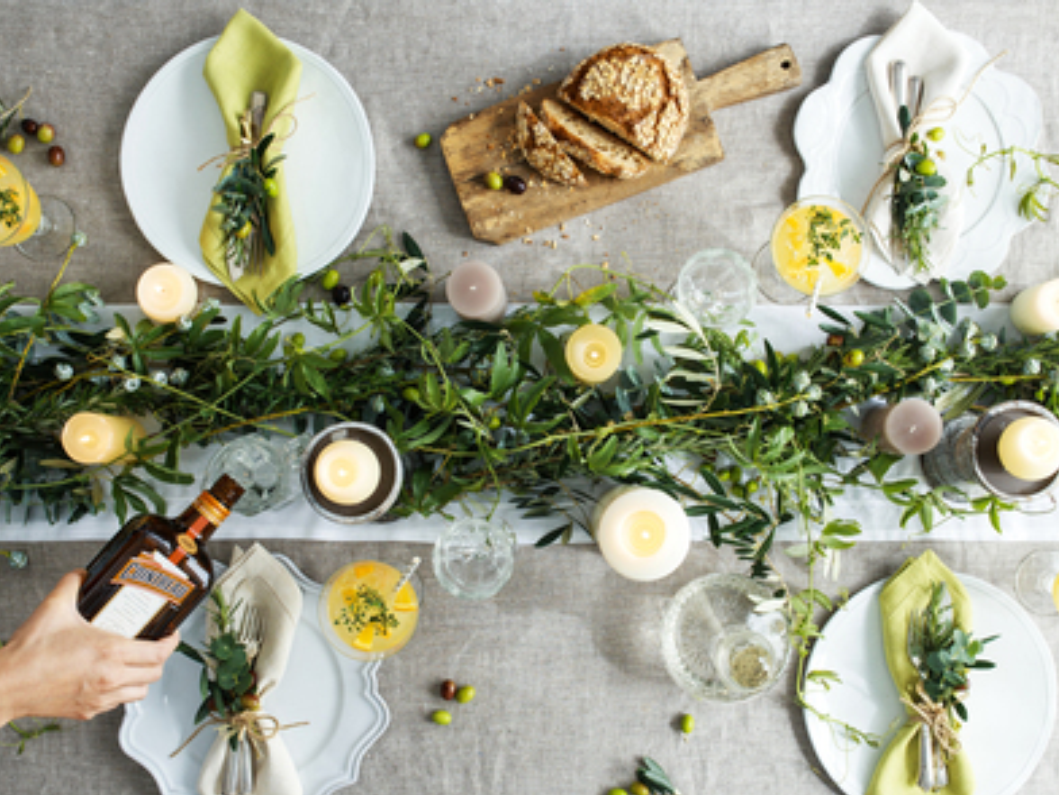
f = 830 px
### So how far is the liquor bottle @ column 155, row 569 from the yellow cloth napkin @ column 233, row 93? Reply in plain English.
They're about 500mm apart.

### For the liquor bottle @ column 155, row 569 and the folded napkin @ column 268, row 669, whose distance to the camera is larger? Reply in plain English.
Looks like the folded napkin.

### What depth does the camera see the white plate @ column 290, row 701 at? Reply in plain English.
I'd say 888mm.

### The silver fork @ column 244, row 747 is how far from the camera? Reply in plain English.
873mm or so.

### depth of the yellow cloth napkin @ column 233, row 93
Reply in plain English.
879mm or so.

